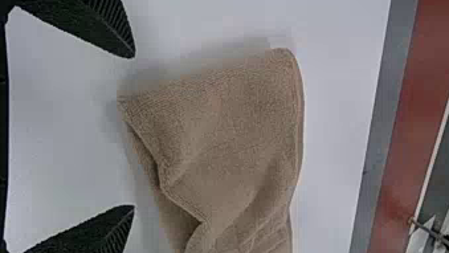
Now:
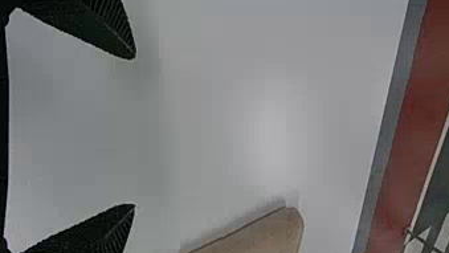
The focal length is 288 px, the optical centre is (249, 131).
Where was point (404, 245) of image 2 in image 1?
[409, 235]
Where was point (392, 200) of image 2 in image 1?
[395, 190]
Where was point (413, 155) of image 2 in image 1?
[414, 144]
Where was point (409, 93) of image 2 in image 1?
[407, 81]
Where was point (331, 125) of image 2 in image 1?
[322, 106]
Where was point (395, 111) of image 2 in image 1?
[393, 101]
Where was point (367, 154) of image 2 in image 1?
[361, 136]
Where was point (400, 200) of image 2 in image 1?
[403, 190]
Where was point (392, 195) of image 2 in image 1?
[394, 185]
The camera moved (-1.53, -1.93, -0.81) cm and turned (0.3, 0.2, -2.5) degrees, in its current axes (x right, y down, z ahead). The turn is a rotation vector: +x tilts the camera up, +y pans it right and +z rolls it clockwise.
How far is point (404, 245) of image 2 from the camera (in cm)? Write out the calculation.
Match in image 1: (409, 235)
Lens distortion: small
Without the rotation = (409, 235) rotated by (-0.3, -0.2, 2.5) degrees = (403, 243)
Shift in y = 243 - 245 = -2 px, too small to triangulate
Depth by eye: about 323.8 cm
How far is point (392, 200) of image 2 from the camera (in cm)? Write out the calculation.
Match in image 1: (395, 190)
Lens distortion: small
Without the rotation = (395, 190) rotated by (-0.3, -0.2, 2.5) degrees = (391, 198)
Shift in y = 198 - 200 = -2 px, too small to triangulate
Depth by eye: about 260.2 cm
